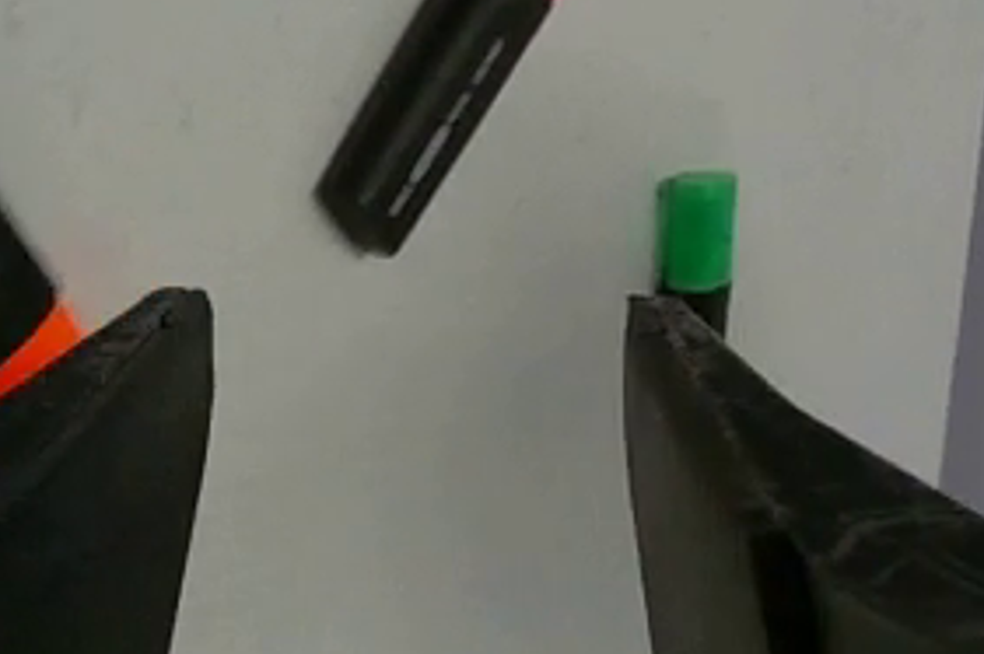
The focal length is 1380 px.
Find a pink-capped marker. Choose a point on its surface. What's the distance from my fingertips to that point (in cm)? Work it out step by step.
Where the fingertips would meet: pixel (411, 328), depth ≈ 14.9 cm
Pink-capped marker: pixel (481, 12), depth ≈ 30.1 cm
Forward = object depth - fingertip depth = 30.1 - 14.9 = 15.2 cm
Right of the fingertips ≈ 1.0 cm
Down from the fingertips ≈ -5.2 cm
Total distance = √(forward² + right² + down²) = √(15.2² + 1.0² + (-5.2)²) = 16.1 cm
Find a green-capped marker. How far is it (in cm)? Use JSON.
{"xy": [691, 197], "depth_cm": 40.4}
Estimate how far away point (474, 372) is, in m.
0.338
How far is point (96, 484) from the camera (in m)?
0.105
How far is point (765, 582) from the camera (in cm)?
7.9
